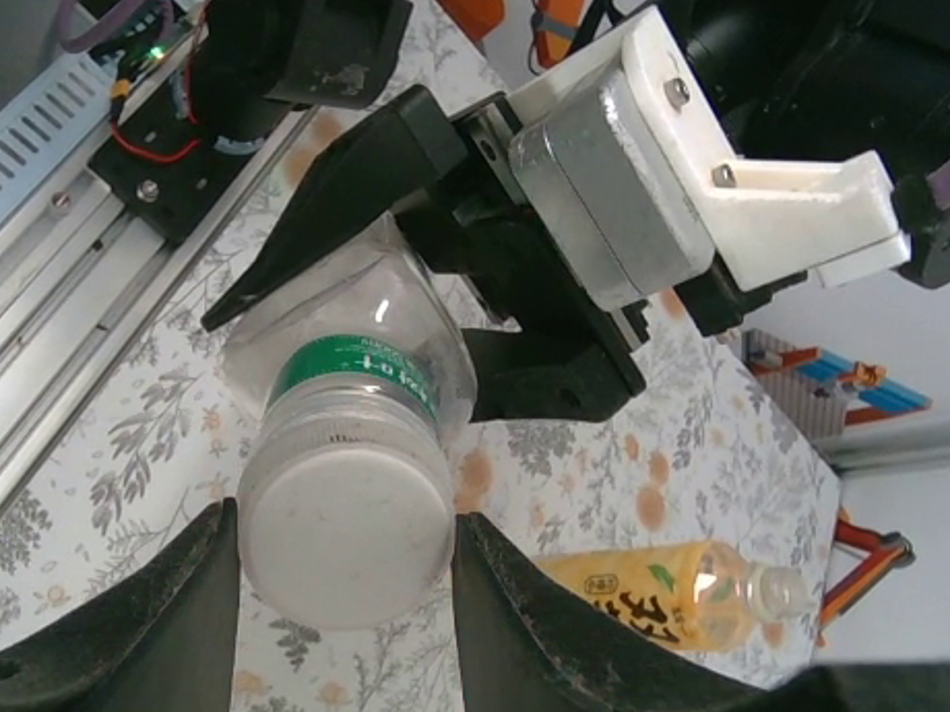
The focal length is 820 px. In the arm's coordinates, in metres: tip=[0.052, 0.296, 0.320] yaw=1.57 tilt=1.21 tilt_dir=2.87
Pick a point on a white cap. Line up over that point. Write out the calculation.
White cap: pixel (347, 519)
Going straight down, the gripper lands at: (349, 528)
Offset right in the picture ~ -0.005 m
Offset up in the picture ~ 0.000 m
Picture right, in the arm's axes = (cos(yaw), sin(yaw)) = (cos(1.57), sin(1.57)) = (0.001, 1.000)
Picture up, in the arm's axes = (-sin(yaw), cos(yaw)) = (-1.000, 0.001)
Move = offset right * picture right + offset up * picture up = -0.005 * (0.001, 1.000) + 0.000 * (-1.000, 0.001) = (0.000, -0.005) m
New position = tip + move = (0.052, 0.296) + (0.000, -0.005) = (0.052, 0.291) m
Distance to move = sqrt(0.000**2 + (-0.005)**2) = 0.005 m
Lined up before the move (within 0.02 m)? 0.005 < 0.02, so yes
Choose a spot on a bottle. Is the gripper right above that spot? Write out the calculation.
Bottle: pixel (692, 597)
Going straight down, the gripper lands at: (349, 528)
Offset right in the picture ~ 0.321 m
Offset up in the picture ~ 0.000 m
Picture right, in the arm's axes = (cos(yaw), sin(yaw)) = (cos(1.57), sin(1.57)) = (0.001, 1.000)
Picture up, in the arm's axes = (-sin(yaw), cos(yaw)) = (-1.000, 0.001)
Move = offset right * picture right + offset up * picture up = 0.321 * (0.001, 1.000) + 0.000 * (-1.000, 0.001) = (0.000, 0.321) m
New position = tip + move = (0.052, 0.296) + (0.000, 0.321) = (0.052, 0.617) m
Distance to move = sqrt(0.000**2 + 0.321**2) = 0.321 m
Lined up (within 0.02 m)? 0.321 >= 0.02, so no
